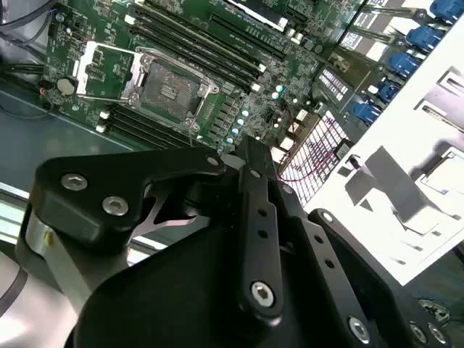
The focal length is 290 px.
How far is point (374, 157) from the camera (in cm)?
37.5
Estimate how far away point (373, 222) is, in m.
0.464
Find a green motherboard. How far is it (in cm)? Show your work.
Location: (158, 74)
Edge pixels: (44, 76), (315, 76)
Apparent size = 315 − 44 = 271 px
True size ≈ 32.0 cm
Depth = focal length × true size / apparent size = 290 × 32.0 / 271 = 34.2 cm
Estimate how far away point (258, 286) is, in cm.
6.6
